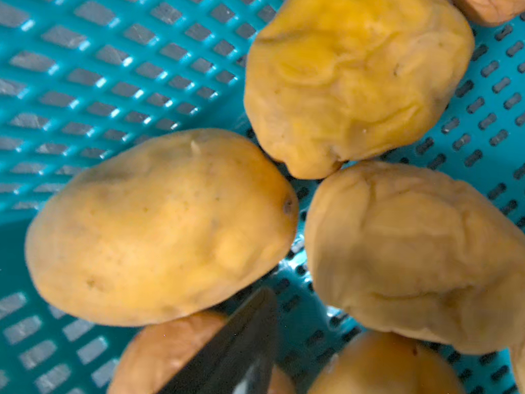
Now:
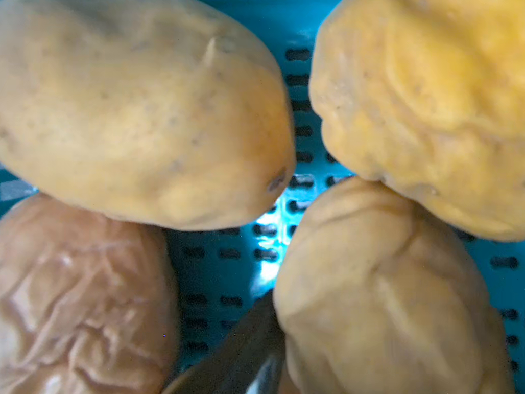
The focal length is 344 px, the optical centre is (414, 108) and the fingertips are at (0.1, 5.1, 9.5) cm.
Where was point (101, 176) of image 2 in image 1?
[170, 261]
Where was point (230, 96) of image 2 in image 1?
[223, 160]
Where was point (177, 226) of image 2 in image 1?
[241, 280]
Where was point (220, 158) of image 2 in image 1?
[239, 200]
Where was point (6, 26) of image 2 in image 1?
[57, 217]
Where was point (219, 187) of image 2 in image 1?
[250, 224]
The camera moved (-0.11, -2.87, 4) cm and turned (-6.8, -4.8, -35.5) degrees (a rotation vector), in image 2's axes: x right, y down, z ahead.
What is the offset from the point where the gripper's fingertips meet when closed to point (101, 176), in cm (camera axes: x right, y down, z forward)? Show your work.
Match in image 1: (170, 261)
Lens distortion: small
With the camera's turn undone = (170, 261) rotated by (6.8, 4.8, 35.5) degrees = (186, 63)
Parallax in y = 63 − 176 = -113 px
Pixels from centre = 63 − 108 = -45 px
Depth = (focal length × move down − pixels from centre × move ahead) ÷ parallax = (344 × (-2.87) − (-45) × 4) ÷ (-113) = (-987.28 − (-180)) ÷ (-113) = -807.28 ÷ (-113) = 7.1 cm
Right of the camera = (x − centre x) × depth ÷ focal length = (101 − 414) × 7.1 ÷ 344 = -6.5 cm
Down from the camera = (y − centre y) × depth ÷ focal length = (176 − 108) × 7.1 ÷ 344 = 1.4 cm
From the fingertips = (right, down, depth) − fingertips = (-6.5, 1.4, 7.1) − (0.1, 5.1, 9.5) = (-6.6, -3.7, -2.4) cm
Between the fingers? no
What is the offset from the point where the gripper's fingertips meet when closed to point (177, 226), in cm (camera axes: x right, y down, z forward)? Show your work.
Match in image 1: (241, 280)
Lens distortion: small
With the camera's turn undone = (241, 280) rotated by (6.8, 4.8, 35.5) degrees = (229, 116)
Parallax in y = 116 − 226 = -110 px
Pixels from centre = 116 − 108 = 8 px
Depth = (focal length × move down − pixels from centre × move ahead) ÷ parallax = (344 × (-2.87) − 8 × 4) ÷ (-110) = (-987.28 − 32) ÷ (-110) = -1019.28 ÷ (-110) = 9.3 cm
Right of the camera ≈ -6.4 cm
Down from the camera ≈ 3.0 cm
From the fingertips = (right, down, depth) − fingertips = (-6.4, 3.0, 9.3) − (0.1, 5.1, 9.5) = (-6.5, -2.1, -0.2) cm
Between the fingers? no
